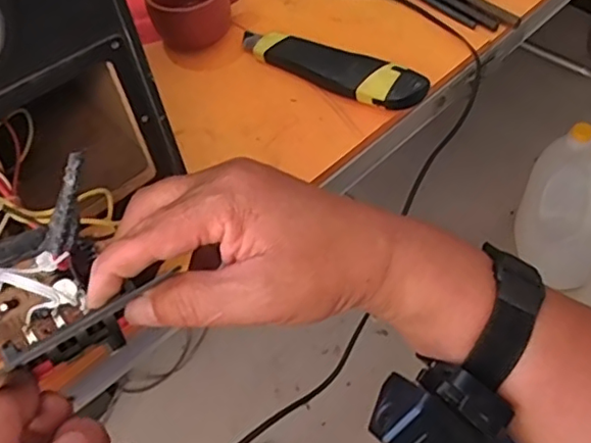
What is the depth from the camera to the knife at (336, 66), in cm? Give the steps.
Opposite edges: (242, 43), (426, 95)
Physical size across the line of sight ≈ 15.1 cm
Apparent size = √((426 − 242)² + (95 − 43)²) = 191 px
Focal length ≈ 600 px
Depth = focal length × physical size / apparent size = 600 × 15.1 / 191 = 47.4 cm
